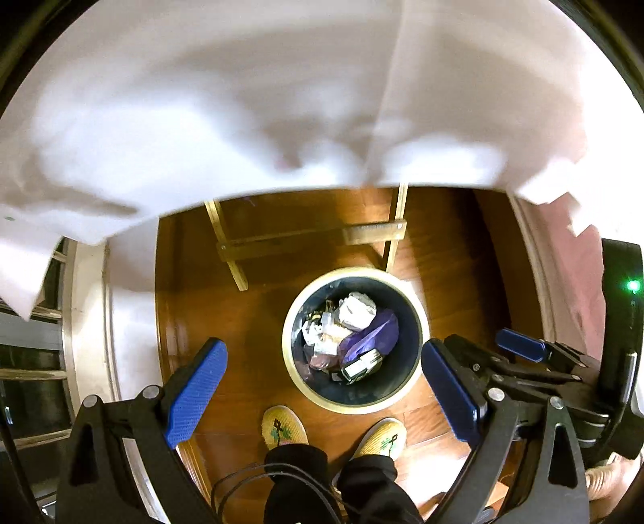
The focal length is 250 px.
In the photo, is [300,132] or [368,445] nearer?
[300,132]

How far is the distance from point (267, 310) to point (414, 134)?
575 mm

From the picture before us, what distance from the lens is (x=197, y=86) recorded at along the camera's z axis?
55mm

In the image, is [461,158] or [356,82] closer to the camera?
[356,82]

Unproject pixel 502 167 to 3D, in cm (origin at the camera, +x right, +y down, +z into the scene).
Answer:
(11.2, -6.5, 11.3)

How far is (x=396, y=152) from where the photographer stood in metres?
0.106

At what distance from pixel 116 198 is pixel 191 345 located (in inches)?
23.29

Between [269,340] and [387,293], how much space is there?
0.326 meters

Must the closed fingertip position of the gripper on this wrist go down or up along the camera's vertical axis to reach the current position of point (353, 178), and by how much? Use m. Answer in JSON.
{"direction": "up", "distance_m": 0.086}

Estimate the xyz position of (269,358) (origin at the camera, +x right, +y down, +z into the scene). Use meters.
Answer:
(-0.130, 0.217, 0.588)

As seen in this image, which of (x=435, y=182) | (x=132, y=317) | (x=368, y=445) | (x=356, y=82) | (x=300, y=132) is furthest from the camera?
(x=368, y=445)

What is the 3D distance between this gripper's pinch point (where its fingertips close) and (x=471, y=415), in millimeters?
87

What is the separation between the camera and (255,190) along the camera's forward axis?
12.8cm

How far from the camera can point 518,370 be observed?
8.8cm

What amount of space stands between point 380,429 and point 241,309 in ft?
1.547

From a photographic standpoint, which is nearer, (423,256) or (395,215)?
(395,215)

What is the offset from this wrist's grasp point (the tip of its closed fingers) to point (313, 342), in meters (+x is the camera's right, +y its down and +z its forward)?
(-0.015, 0.113, 0.378)

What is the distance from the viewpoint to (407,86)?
6.6 cm

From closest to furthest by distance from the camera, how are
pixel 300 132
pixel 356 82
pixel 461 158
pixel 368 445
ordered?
pixel 356 82 → pixel 300 132 → pixel 461 158 → pixel 368 445

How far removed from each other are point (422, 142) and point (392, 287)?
12.84 inches

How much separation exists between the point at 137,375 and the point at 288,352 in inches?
14.49

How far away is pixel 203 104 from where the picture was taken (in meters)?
0.064

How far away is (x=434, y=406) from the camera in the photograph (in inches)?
22.19

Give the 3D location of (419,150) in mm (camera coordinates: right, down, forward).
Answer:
(48, -59, 104)

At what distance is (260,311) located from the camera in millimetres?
614

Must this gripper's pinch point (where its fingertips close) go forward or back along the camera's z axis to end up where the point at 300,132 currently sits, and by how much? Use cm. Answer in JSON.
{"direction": "back", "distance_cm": 4.3}

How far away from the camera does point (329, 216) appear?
27.05 inches
